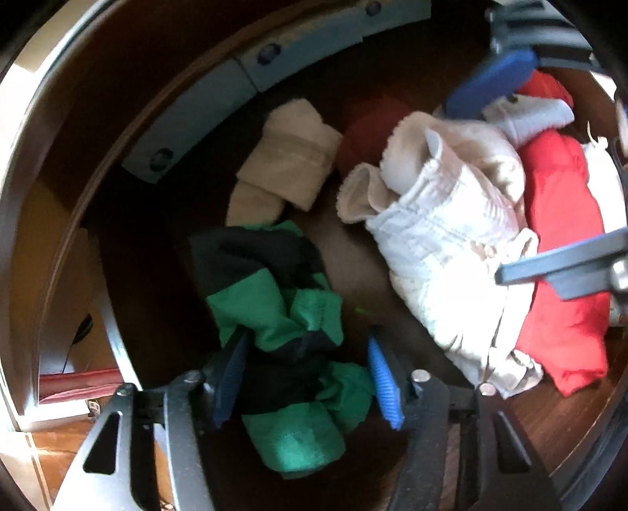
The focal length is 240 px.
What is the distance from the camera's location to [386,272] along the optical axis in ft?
0.336

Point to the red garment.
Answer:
[564,213]

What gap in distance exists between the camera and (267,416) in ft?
0.248

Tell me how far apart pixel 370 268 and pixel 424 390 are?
2.34 inches

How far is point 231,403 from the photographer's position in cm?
6.6

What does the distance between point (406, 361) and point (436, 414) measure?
1.02 inches

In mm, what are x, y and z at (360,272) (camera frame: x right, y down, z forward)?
(23, 2, 105)

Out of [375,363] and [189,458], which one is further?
[375,363]

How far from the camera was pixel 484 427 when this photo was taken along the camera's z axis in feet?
0.126

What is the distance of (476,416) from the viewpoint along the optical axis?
0.045 m

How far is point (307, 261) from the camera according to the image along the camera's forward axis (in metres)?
0.099

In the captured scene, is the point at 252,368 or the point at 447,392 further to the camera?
the point at 252,368

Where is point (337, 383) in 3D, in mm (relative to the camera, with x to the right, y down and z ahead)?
(11, 43, 83)

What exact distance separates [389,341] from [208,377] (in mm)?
63

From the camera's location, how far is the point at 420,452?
0.036 metres

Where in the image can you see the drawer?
(130, 118)

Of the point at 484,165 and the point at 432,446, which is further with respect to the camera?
the point at 484,165

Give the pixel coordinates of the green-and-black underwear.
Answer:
(283, 315)

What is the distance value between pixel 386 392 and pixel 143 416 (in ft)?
0.250

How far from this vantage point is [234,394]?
7.0cm
